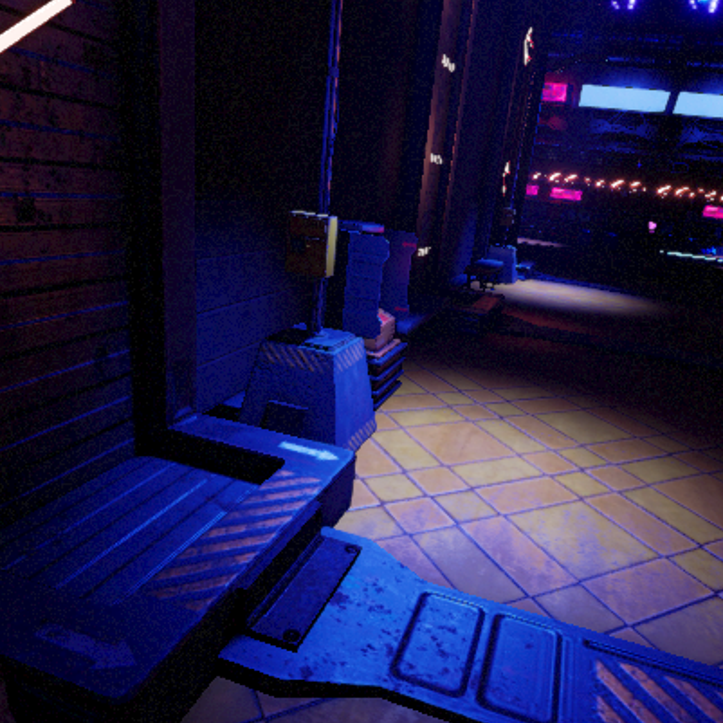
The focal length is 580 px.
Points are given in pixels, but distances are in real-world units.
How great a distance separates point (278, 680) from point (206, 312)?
358cm

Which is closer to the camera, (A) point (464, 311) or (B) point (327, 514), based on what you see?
(B) point (327, 514)

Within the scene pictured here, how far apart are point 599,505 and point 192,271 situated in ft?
12.8

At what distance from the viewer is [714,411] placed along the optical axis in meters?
7.57

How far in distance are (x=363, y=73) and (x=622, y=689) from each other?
7571mm

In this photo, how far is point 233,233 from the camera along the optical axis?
5.72 meters

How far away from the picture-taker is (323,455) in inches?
173

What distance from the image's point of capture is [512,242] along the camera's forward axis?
29.6 metres

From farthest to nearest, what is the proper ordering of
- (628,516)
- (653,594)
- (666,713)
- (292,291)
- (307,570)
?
(292,291) > (628,516) > (653,594) > (307,570) > (666,713)

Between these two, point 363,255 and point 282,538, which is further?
point 363,255

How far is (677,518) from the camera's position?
4.76 meters

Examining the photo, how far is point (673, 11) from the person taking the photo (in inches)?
1146

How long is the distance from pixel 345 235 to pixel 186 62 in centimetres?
226

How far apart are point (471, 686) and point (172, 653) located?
1.48m

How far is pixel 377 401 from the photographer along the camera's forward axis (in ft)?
21.2

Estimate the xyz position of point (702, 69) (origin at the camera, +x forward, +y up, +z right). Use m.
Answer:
(29.59, 15.14, 17.78)

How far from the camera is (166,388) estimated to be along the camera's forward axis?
14.8 ft

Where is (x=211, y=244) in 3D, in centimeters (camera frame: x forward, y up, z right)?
(543, 106, -134)

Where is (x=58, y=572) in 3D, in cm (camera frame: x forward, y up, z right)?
(328, -118, -167)

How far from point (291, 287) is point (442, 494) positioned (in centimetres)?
337

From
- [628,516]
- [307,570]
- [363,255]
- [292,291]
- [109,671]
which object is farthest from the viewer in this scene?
[292,291]

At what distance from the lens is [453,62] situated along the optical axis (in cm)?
1110

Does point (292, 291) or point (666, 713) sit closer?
point (666, 713)
